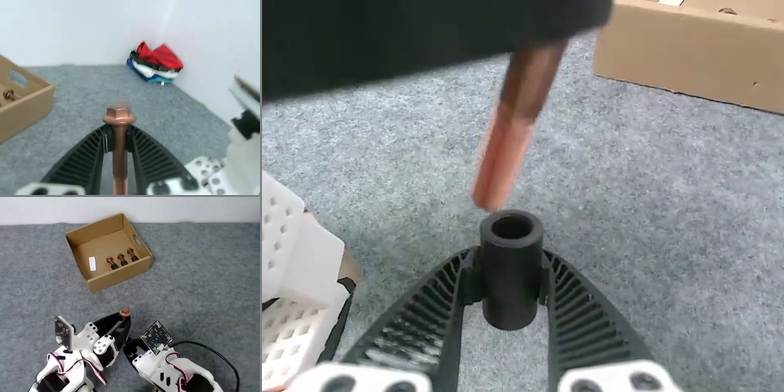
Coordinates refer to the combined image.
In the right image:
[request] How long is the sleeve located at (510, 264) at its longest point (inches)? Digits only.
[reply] 1.6
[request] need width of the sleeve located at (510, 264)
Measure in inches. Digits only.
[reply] 0.8
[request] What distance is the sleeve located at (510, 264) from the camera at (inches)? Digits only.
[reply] 4.2
